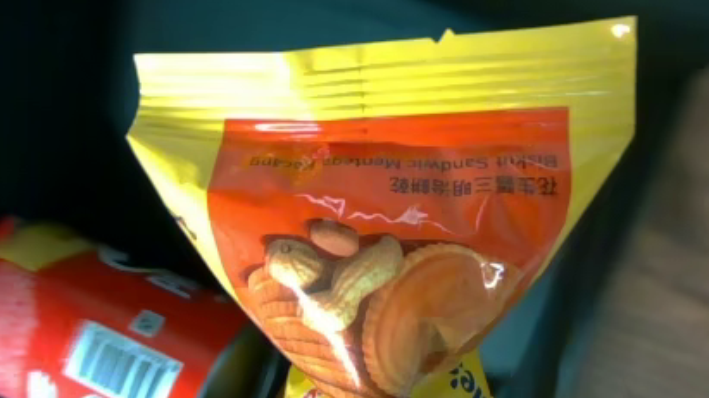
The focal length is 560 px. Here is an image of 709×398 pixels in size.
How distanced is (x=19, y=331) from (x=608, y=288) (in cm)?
19.9

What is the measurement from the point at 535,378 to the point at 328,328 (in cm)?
14.7

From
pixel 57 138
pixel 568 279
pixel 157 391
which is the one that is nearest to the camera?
pixel 157 391

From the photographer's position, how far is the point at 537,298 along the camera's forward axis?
19.6cm

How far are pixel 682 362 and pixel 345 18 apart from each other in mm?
167

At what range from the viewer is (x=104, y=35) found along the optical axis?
22.6 cm

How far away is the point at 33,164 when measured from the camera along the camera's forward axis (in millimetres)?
212

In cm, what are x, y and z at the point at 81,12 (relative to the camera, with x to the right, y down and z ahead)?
(-10.0, -6.9, 21.3)

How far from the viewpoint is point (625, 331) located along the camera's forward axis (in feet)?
0.620

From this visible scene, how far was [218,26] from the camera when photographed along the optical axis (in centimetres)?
21.7

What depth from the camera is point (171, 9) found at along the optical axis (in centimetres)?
22.1

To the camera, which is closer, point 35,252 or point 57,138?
point 35,252

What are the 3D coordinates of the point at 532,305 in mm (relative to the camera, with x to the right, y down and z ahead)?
(64, 38, 196)

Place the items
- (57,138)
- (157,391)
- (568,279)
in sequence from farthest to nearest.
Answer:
(57,138)
(568,279)
(157,391)

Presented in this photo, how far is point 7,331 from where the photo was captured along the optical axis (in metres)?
0.186

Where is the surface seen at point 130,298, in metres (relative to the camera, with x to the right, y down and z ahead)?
(-0.075, 0.034, 0.188)

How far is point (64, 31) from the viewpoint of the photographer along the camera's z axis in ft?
0.683

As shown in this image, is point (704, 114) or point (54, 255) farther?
point (54, 255)

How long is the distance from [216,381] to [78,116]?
0.403 feet

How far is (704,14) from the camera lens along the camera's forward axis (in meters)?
0.169

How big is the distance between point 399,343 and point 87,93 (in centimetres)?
19.6
